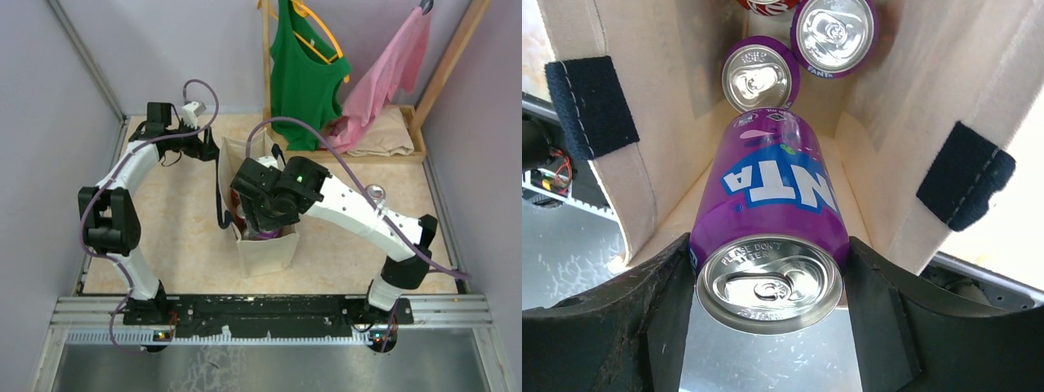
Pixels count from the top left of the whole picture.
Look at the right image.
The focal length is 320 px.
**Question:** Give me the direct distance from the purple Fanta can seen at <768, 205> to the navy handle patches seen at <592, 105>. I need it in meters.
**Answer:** 0.085 m

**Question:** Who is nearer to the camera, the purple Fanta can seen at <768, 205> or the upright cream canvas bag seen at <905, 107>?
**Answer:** The purple Fanta can

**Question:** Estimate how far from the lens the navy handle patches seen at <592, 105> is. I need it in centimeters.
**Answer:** 12.9 cm

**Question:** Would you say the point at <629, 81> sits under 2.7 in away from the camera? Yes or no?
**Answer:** No

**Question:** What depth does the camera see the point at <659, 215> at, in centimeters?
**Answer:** 18.1 cm

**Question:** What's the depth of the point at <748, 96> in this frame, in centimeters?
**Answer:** 24.9 cm

